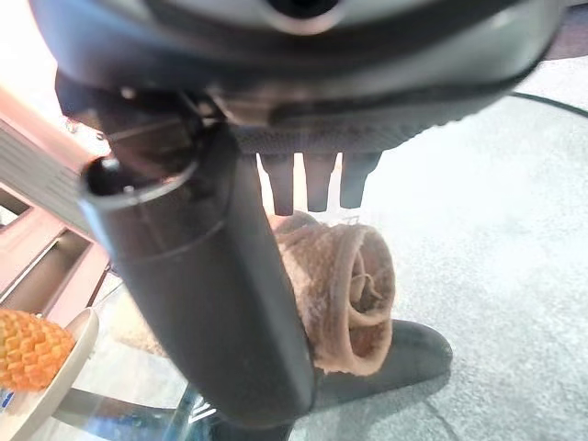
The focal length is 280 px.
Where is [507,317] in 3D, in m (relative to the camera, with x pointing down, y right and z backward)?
(0.129, 0.317, -0.407)

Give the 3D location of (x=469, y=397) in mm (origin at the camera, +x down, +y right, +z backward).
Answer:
(229, 243, -378)

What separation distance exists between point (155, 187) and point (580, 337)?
507 mm

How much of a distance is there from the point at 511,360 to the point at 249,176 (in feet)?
1.552

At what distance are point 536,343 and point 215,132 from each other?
492mm

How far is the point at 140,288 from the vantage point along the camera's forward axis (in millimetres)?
66

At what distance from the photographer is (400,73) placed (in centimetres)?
5.0

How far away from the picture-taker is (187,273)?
0.065 metres

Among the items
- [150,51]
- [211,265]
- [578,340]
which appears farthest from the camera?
[578,340]

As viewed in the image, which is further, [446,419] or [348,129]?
[446,419]

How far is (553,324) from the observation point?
0.368 m

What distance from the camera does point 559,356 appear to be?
345mm

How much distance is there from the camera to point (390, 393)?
0.442 metres

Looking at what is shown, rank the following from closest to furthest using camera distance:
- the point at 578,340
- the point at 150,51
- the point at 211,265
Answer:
the point at 150,51
the point at 211,265
the point at 578,340

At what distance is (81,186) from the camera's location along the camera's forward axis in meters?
0.064

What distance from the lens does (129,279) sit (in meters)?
0.065

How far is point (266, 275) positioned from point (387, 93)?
2.10 inches

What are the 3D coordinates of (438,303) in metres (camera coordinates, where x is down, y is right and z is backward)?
(0.130, 0.257, -0.484)

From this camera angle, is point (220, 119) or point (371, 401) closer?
point (220, 119)

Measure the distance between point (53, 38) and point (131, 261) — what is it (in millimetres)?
42

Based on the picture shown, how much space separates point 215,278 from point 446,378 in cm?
46.8

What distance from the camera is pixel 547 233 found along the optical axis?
0.446 meters
